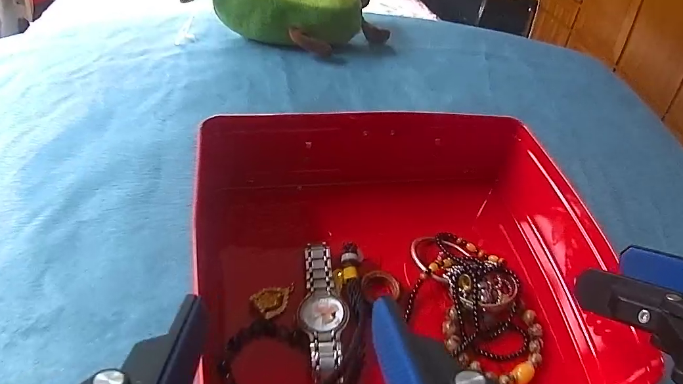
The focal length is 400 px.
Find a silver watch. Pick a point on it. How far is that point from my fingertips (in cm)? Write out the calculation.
Where the fingertips would meet: at (289, 313), depth ≈ 13.1 cm
Silver watch: at (322, 310), depth ≈ 22.9 cm
Ahead = object depth - fingertip depth = 22.9 - 13.1 = 9.8 cm
Right of the fingertips ≈ 1.9 cm
Down from the fingertips ≈ 2.5 cm
Straight-line distance = √(ahead² + right² + down²) = √(9.8² + 1.9² + 2.5²) = 10.3 cm
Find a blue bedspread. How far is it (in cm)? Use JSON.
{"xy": [4, 239], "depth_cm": 25.2}
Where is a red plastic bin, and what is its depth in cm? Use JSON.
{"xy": [282, 183], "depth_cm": 30.2}
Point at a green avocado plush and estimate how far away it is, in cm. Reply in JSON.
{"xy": [307, 5], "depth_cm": 42.1}
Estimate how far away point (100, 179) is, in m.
0.301
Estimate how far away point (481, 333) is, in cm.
23.1
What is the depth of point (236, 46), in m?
0.464
